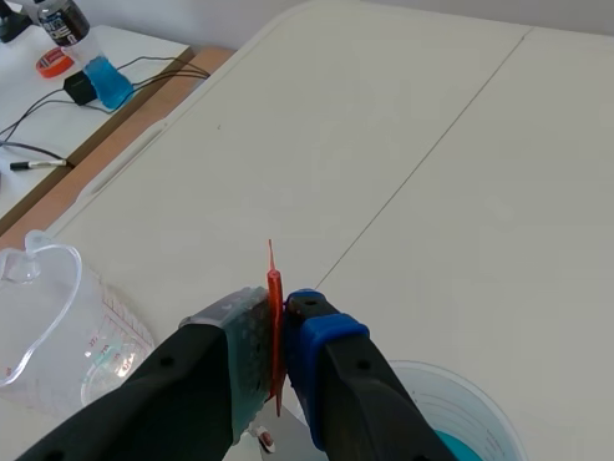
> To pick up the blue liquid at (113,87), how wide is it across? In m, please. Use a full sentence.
In reality, the blue liquid at (113,87) is 0.058 m wide.
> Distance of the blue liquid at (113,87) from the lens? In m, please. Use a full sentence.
From the viewpoint of this photo, the blue liquid at (113,87) is 0.937 m away.
